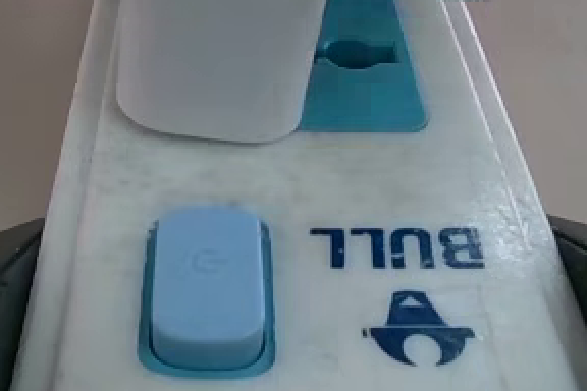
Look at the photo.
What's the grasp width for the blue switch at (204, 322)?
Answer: 0.5 inches
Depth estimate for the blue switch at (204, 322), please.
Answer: 3.0 inches
